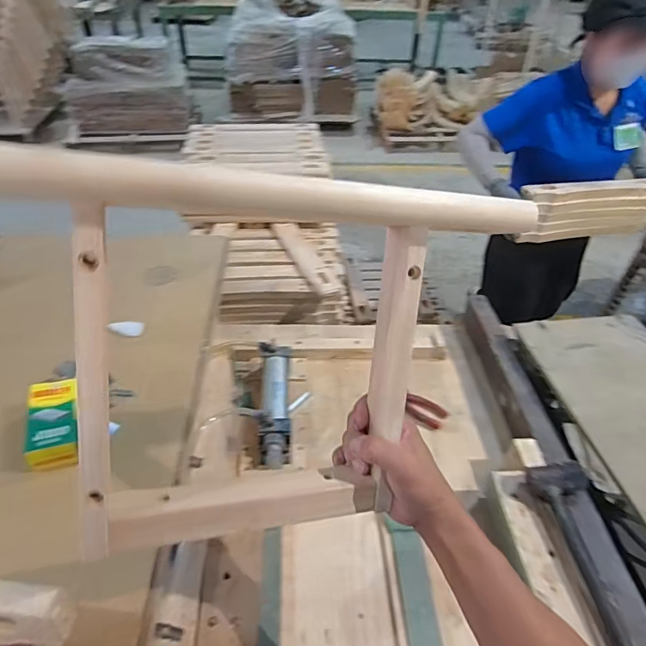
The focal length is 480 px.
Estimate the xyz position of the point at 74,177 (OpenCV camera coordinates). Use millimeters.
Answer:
(-164, -96, 316)

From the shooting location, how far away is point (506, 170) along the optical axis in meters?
1.604

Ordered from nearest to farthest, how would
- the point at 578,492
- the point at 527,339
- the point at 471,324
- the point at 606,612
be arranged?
the point at 606,612 → the point at 578,492 → the point at 527,339 → the point at 471,324

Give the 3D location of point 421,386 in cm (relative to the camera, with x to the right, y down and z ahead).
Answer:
(22.7, 14.7, 112.3)

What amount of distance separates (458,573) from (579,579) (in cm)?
34.9

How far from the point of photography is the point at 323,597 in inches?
28.49

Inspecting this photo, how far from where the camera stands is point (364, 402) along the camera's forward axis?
509 millimetres

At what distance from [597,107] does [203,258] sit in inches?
46.28

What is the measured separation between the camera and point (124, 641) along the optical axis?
21.63 inches

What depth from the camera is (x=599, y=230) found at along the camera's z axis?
1477mm

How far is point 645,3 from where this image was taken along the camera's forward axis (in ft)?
3.825

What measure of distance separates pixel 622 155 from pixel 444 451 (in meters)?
1.167

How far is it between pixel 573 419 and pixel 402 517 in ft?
1.641

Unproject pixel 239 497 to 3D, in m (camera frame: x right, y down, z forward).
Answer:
(-0.080, 0.166, 0.465)

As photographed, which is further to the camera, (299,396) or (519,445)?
(299,396)

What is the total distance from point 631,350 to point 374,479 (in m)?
0.732

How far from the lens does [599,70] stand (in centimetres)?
132.1

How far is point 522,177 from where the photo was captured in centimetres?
154.4

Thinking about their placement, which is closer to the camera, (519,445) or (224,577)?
(224,577)

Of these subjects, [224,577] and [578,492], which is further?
[578,492]

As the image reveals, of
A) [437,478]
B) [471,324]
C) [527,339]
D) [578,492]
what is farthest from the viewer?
[471,324]

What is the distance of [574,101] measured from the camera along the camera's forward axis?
132.6 centimetres

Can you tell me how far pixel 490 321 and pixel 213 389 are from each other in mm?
630
